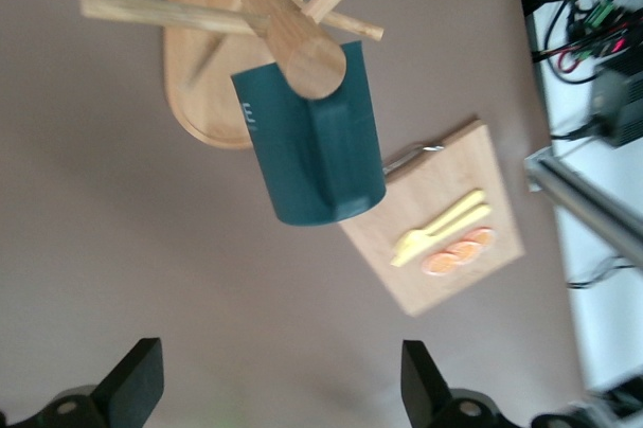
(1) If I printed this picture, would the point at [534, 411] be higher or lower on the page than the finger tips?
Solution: Lower.
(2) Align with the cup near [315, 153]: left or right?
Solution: Right.
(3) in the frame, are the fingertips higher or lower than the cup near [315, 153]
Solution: Lower.
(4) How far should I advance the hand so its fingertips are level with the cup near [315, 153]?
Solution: ~1.4 in.
